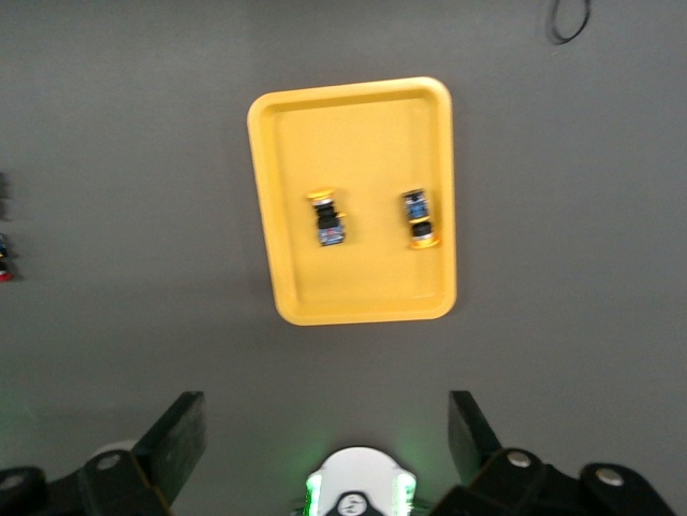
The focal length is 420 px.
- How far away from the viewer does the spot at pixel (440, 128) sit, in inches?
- I'd say 21.3 inches.
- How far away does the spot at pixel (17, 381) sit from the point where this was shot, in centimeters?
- It's 75.6 centimeters away.
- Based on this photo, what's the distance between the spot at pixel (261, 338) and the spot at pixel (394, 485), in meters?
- It's about 0.331 meters.
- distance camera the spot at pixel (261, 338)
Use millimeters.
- 684 millimeters.
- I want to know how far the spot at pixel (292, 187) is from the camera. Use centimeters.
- It's about 60.5 centimeters away.
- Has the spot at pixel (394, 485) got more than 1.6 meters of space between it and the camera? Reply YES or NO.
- NO
